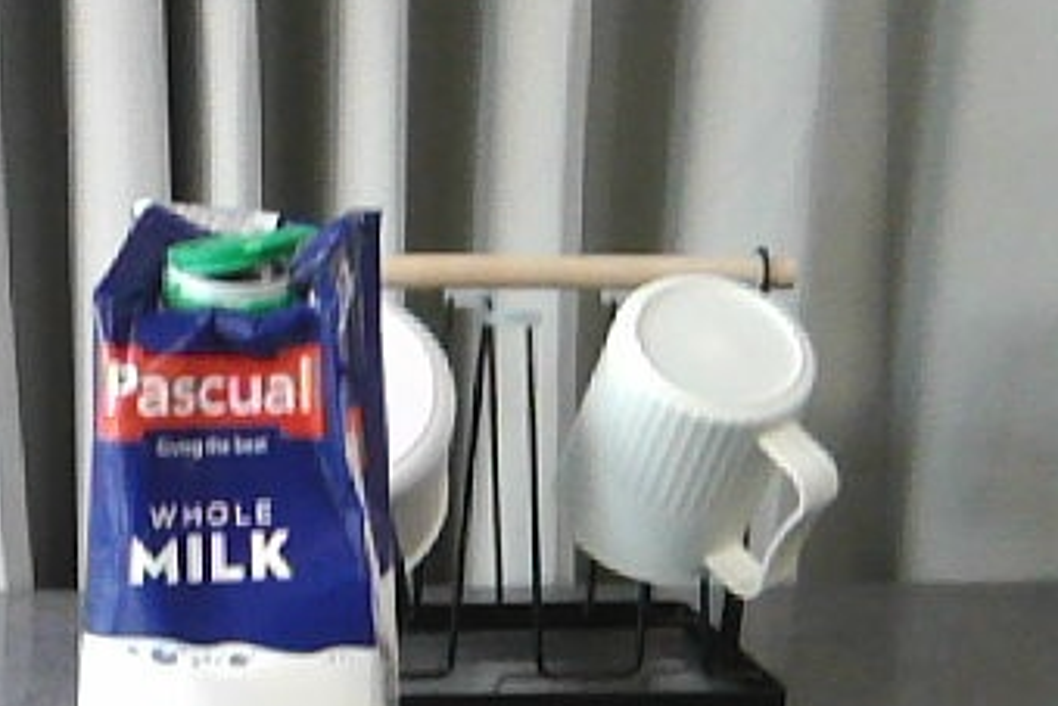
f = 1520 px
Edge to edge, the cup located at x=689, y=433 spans 10.0 centimeters.
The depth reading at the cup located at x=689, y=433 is 56.0 centimeters.
